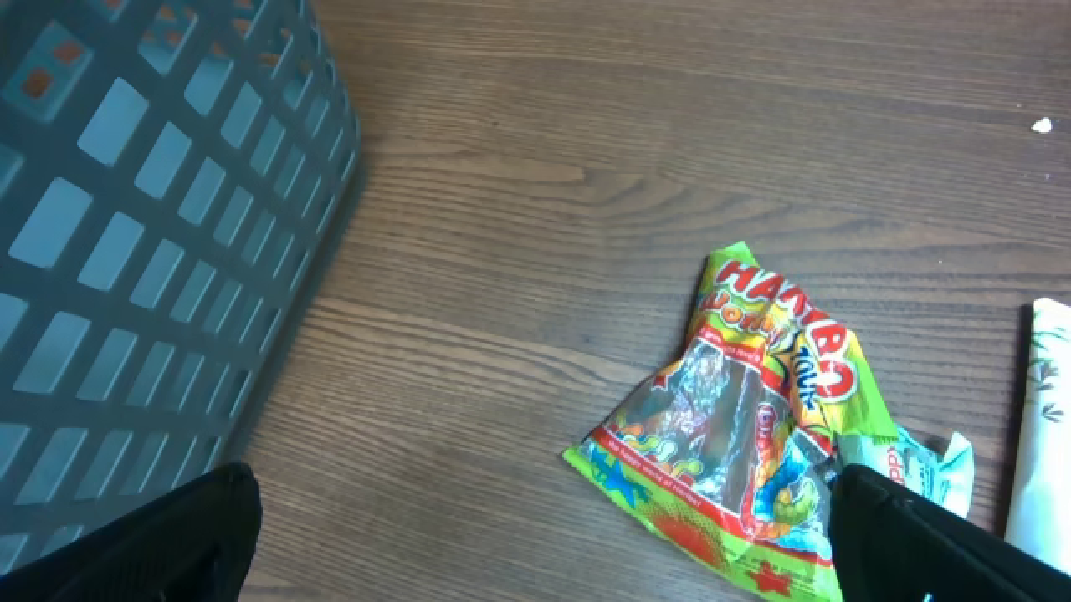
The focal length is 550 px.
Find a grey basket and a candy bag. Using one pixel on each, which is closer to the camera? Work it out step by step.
Grey basket: at (179, 132), depth ≈ 19.7 cm
Candy bag: at (708, 454), depth ≈ 26.7 cm
Depths: 19.7 < 26.7
Closer to the camera: grey basket
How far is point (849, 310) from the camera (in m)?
0.317
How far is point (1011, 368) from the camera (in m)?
0.299
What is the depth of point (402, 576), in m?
0.296
